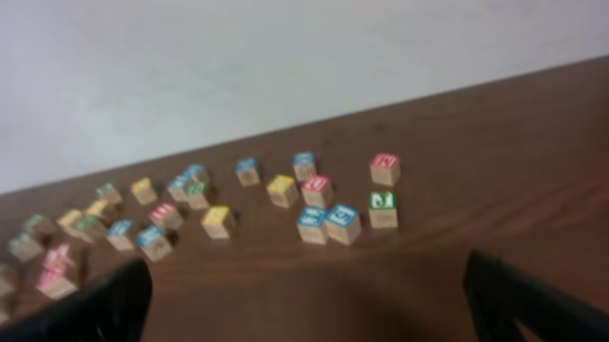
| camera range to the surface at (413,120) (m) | 0.54 |
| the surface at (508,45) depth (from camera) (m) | 0.55 |
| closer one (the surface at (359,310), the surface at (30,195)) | surface at (359,310) |
